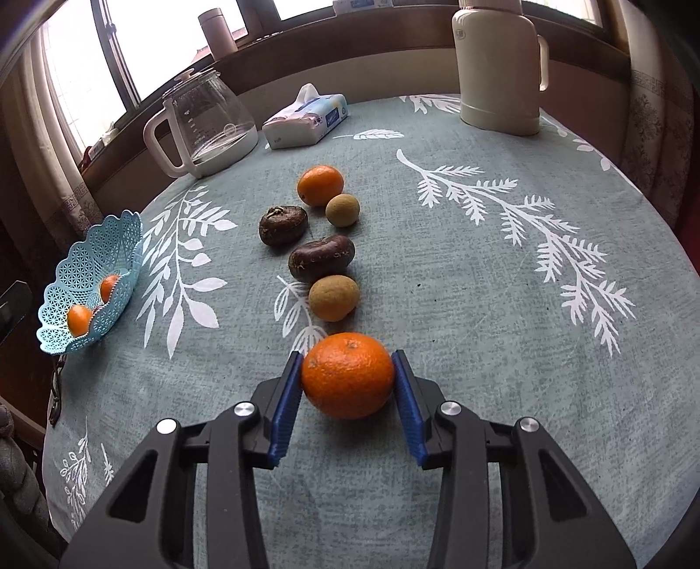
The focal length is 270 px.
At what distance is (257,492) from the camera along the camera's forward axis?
99 millimetres

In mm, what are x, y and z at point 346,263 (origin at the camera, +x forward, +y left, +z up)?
(163, 1, 15)

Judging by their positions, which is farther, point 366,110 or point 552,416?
point 366,110

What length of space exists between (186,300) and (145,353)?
0.06 m

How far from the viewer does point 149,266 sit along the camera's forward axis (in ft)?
0.87

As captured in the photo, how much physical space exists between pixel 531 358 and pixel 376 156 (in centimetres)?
24.8

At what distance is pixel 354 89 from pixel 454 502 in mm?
662

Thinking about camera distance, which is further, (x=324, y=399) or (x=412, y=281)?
(x=412, y=281)

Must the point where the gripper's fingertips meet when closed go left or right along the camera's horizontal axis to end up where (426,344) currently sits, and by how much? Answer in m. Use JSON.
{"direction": "right", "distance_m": 0.040}

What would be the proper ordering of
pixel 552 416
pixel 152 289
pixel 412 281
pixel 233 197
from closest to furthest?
1. pixel 552 416
2. pixel 412 281
3. pixel 152 289
4. pixel 233 197

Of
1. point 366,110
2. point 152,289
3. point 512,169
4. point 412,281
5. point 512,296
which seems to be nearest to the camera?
point 512,296

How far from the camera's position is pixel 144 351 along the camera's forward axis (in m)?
0.18

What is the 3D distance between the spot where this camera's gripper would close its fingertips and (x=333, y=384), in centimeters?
3.2

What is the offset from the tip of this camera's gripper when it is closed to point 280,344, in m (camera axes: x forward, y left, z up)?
(0.027, 0.042, 0.003)

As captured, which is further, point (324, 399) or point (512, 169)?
point (512, 169)

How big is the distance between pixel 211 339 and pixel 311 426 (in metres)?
0.10

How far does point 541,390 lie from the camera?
0.326 ft

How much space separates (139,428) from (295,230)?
19.9 centimetres

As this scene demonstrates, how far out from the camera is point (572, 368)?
100 millimetres

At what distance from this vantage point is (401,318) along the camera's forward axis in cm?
14.8

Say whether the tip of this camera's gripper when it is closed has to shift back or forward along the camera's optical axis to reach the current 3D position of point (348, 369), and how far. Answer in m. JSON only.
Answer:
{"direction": "back", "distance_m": 0.030}

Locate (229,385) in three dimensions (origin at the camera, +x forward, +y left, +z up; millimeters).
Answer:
(145, 72, -59)

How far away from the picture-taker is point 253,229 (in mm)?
244

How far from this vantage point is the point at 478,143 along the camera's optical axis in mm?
248

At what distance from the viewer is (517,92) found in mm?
223

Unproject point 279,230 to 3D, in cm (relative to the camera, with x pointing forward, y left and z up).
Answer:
(20.4, 5.4, 4.7)

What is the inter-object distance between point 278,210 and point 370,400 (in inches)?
6.63
